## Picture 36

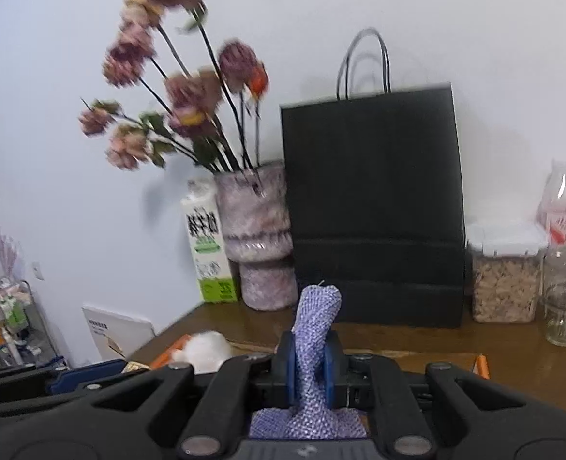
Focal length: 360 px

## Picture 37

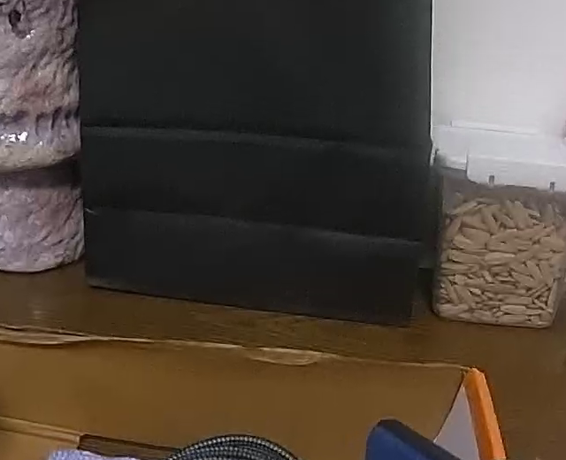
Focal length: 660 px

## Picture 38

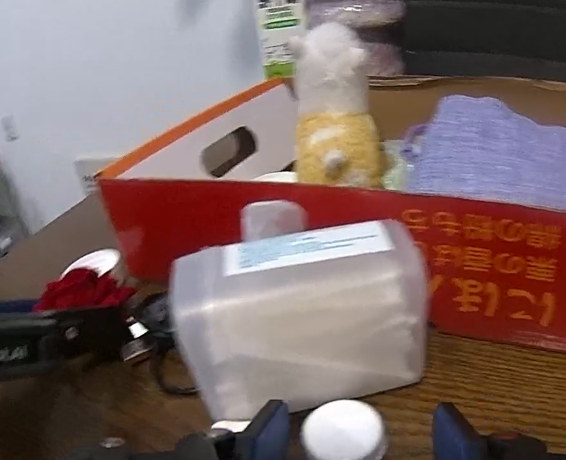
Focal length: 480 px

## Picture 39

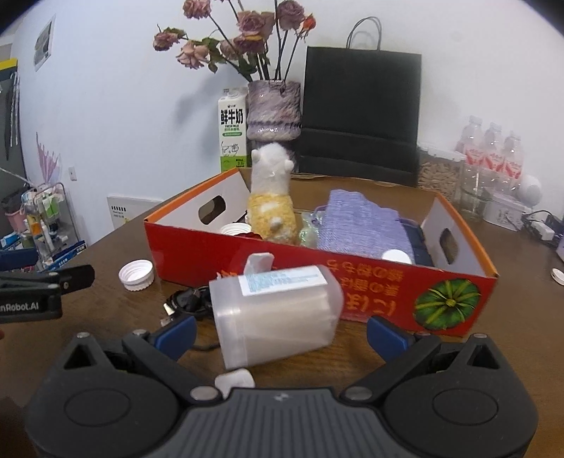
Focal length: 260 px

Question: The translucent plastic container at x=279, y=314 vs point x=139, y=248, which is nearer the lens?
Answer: Looks like the translucent plastic container at x=279, y=314.

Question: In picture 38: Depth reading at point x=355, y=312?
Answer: Estimated at 15.4 centimeters.

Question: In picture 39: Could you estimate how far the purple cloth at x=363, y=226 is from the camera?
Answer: Somewhere near 26.0 centimeters.

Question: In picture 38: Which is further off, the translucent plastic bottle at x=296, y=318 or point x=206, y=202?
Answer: Point x=206, y=202 is further away.

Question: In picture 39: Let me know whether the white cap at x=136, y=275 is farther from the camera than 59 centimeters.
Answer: No.

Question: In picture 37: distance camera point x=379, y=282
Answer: Maybe 46.2 centimeters.

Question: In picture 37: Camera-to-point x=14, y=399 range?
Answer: Somewhere near 32.6 centimeters.

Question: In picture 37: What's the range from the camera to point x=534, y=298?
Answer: It's roughly 45.7 centimeters from the lens.

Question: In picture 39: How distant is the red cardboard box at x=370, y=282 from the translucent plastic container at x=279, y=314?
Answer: It comes to 7.9 centimeters.

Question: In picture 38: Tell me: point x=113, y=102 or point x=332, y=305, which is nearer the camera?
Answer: point x=332, y=305

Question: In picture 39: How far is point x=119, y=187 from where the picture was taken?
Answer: 101.0 centimeters.

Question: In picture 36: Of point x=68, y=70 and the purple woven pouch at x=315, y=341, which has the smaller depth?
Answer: The purple woven pouch at x=315, y=341 is closer to the camera.

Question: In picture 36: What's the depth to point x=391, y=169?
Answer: It's 45.0 centimeters away.

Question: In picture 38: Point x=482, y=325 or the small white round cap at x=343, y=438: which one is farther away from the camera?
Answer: Point x=482, y=325, it's more distant.

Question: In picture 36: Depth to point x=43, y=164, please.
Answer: It's about 108.4 centimeters away.

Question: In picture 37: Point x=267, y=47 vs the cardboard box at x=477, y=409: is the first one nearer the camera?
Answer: No.

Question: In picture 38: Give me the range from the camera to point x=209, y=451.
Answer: Its depth is about 8.4 centimeters.

